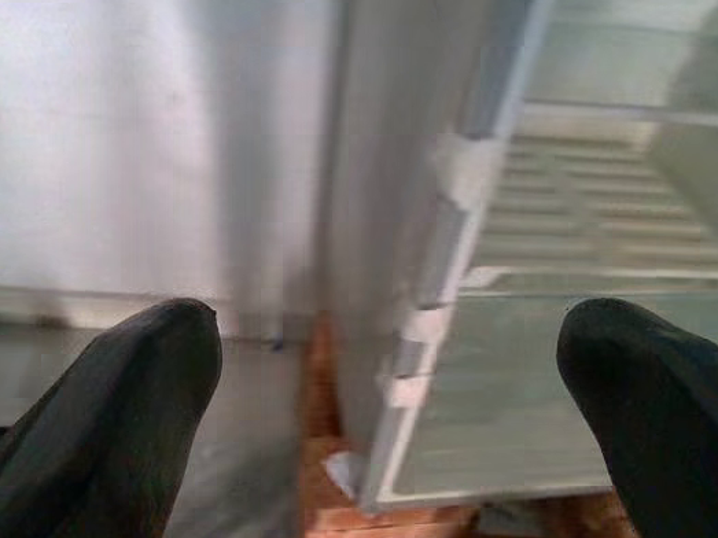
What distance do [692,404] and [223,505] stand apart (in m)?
0.830

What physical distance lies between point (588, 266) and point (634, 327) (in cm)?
45.1

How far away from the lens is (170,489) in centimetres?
8.0

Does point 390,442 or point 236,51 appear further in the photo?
point 236,51

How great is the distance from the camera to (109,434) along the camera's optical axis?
6.1cm

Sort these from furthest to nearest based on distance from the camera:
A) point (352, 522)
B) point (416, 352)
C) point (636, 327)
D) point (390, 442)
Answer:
point (352, 522) > point (390, 442) > point (416, 352) > point (636, 327)

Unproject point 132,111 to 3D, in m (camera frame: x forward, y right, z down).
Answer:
(0.733, -0.298, -0.206)

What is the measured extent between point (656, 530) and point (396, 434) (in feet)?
1.411

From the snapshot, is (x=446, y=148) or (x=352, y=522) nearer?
(x=446, y=148)

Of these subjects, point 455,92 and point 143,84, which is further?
point 143,84

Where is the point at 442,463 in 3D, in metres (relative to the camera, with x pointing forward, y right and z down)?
(0.614, 0.093, 0.217)

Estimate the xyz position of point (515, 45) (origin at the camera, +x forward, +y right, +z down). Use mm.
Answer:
(253, 70, -100)

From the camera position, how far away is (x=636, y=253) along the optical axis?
530 mm

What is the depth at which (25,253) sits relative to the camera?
2.844 ft

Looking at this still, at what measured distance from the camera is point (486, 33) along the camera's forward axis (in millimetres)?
268

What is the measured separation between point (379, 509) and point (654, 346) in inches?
22.36

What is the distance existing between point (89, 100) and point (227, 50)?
0.196 meters

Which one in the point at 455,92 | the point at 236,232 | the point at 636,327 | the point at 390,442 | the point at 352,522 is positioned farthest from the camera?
the point at 236,232

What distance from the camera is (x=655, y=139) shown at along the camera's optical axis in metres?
0.707

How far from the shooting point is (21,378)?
879 millimetres

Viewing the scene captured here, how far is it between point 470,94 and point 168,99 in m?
0.552

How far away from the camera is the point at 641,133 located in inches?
27.75

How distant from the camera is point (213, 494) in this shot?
802 millimetres
